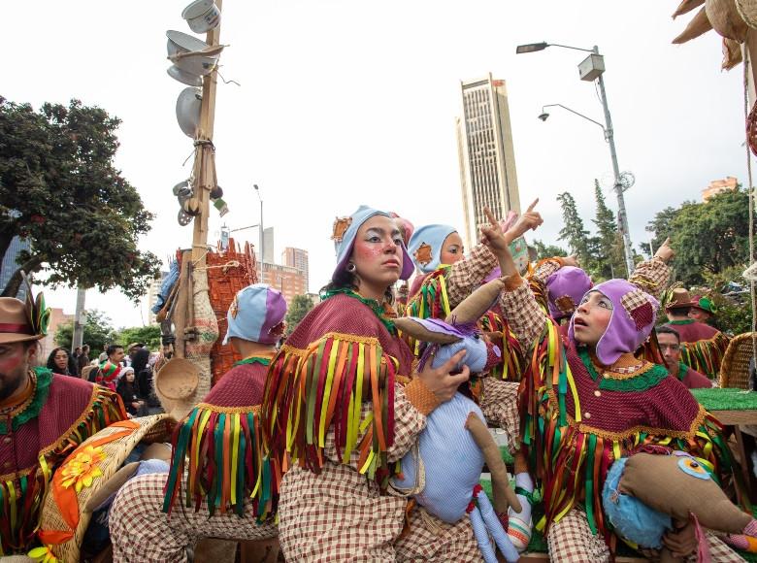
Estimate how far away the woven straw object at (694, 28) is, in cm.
307.8
